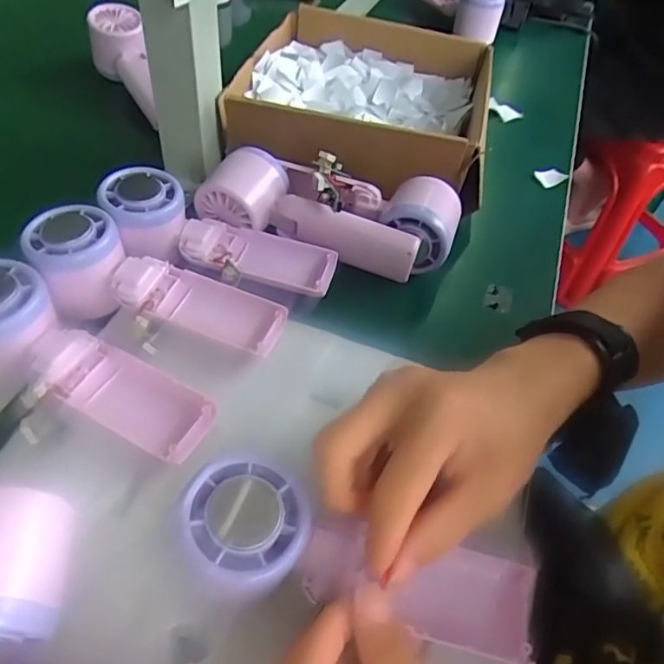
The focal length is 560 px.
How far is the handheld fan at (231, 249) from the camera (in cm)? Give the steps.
Edge pixels: (97, 200), (337, 260)
Real size ≈ 17.5 cm
Apparent size = √((337 − 97)² + (260 − 200)²) = 247 px
Distance = focal length × real size / apparent size = 560 × 17.5 / 247 = 39.7 cm
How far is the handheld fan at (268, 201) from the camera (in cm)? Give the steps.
Edge pixels: (207, 177), (419, 246)
Real size ≈ 16.7 cm
Apparent size = √((419 − 207)² + (246 − 177)²) = 223 px
Distance = focal length × real size / apparent size = 560 × 16.7 / 223 = 41.9 cm
